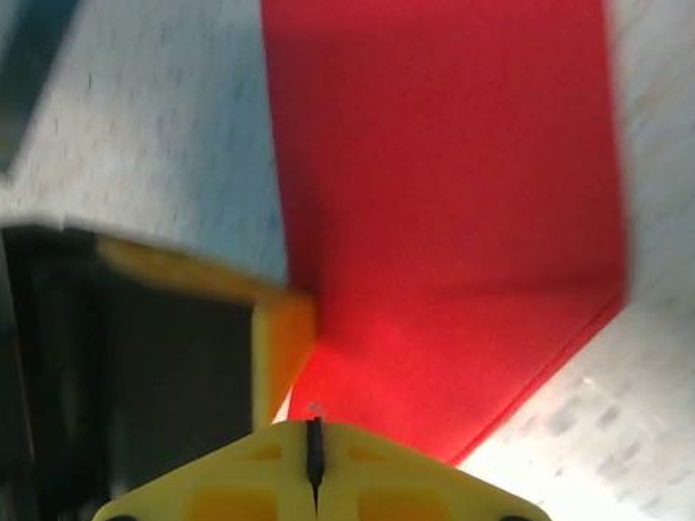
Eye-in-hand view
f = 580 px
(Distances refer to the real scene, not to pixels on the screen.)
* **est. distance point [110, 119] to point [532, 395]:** 20 centimeters
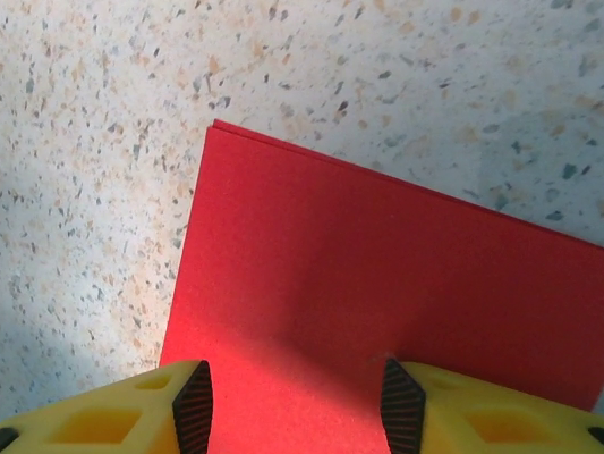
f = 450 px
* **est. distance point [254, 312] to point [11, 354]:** 12 centimeters
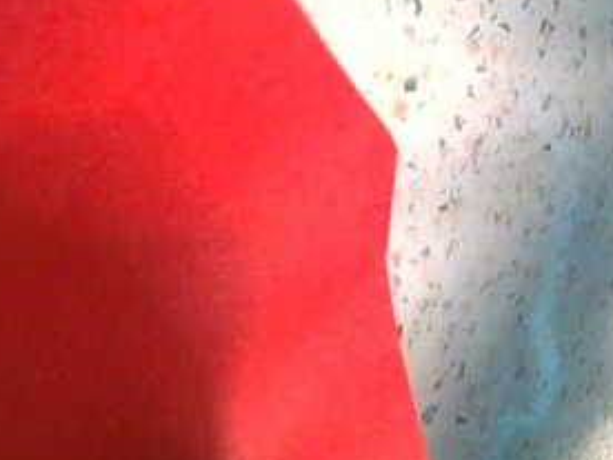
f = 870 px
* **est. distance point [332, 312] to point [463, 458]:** 6 centimeters
